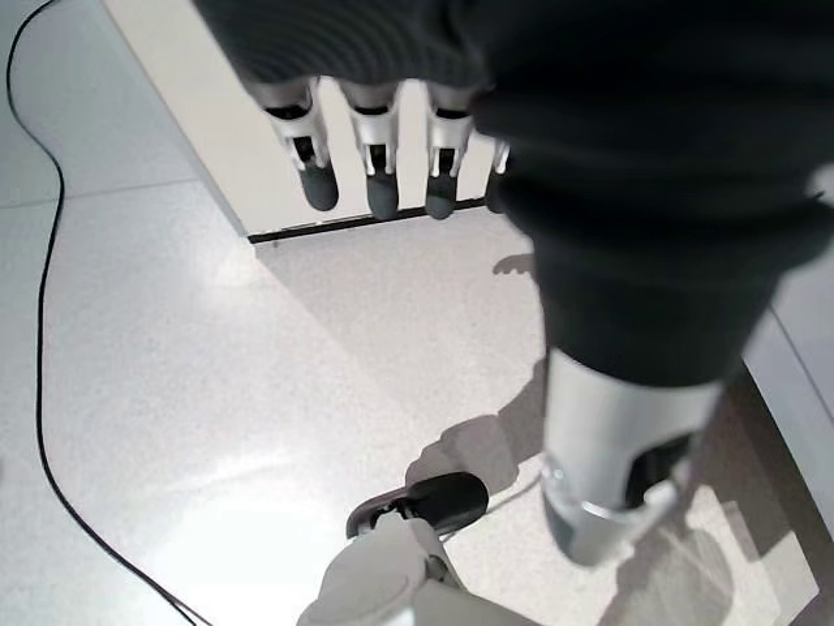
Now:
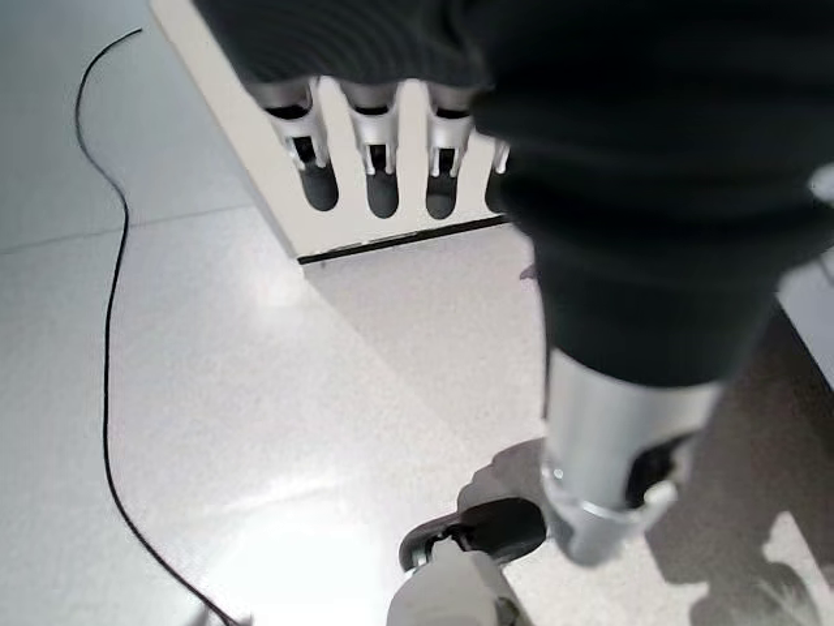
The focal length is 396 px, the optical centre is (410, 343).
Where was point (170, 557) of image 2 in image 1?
[109, 537]
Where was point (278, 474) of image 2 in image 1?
[224, 453]
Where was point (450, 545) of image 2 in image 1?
[394, 517]
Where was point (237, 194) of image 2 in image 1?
[185, 168]
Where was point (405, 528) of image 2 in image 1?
[353, 504]
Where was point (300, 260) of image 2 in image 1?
[251, 238]
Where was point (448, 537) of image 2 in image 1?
[394, 510]
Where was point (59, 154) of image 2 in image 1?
out of view
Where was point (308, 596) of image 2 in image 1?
[253, 573]
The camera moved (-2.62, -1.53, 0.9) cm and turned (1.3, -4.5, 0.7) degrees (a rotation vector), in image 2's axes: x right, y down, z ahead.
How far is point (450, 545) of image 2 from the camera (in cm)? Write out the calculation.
Same point in image 1: (394, 517)
Lens distortion: small
With the camera's turn undone = (394, 517) rotated by (-1.3, 4.5, -0.7) degrees = (427, 528)
Shift in x = 427 − 450 = -23 px
Pixels from centre = 427 − 410 = 17 px
Depth = (focal length × move right − pixels from centre × move ahead) / shift = (396 × (-2.62) − 17 × 0.9) / (-23) = (-1037.52 − 15.3) / (-23) = -1052.82 / (-23) = 45.8 cm
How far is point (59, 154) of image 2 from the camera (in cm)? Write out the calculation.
Same point in image 1: out of view, so can't triangulate
Depth ≈ 83.7 cm
